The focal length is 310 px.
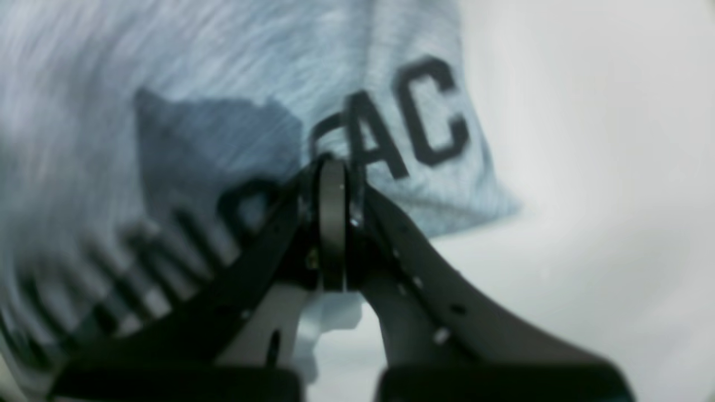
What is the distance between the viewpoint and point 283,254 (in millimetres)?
74

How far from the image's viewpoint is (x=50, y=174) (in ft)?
0.367

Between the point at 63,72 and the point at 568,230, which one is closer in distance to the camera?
the point at 63,72

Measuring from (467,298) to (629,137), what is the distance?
0.423 feet

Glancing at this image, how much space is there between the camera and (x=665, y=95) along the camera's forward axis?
0.423ft

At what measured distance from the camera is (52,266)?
118 mm

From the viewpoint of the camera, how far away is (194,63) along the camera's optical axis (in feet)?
0.350

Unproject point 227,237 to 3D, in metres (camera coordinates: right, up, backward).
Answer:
(-0.051, -0.014, -0.120)

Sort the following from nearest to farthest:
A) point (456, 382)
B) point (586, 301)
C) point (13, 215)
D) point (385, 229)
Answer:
point (456, 382) → point (385, 229) → point (13, 215) → point (586, 301)

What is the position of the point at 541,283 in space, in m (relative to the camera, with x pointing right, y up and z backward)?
(0.090, -0.040, -0.149)

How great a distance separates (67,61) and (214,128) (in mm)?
51

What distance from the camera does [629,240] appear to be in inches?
5.83

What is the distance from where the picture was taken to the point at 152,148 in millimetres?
113

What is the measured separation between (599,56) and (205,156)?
158 millimetres

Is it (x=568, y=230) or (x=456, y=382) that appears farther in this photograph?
(x=568, y=230)

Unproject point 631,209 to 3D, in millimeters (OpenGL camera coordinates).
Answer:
(129, -4, -143)

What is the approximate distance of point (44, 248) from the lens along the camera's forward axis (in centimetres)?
11.8

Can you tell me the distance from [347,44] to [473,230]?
93mm

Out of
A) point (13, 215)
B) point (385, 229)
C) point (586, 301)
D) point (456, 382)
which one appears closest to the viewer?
point (456, 382)

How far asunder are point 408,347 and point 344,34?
0.336 feet

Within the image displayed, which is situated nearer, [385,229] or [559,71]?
[385,229]

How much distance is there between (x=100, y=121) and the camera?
109 mm

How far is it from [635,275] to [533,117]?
105mm
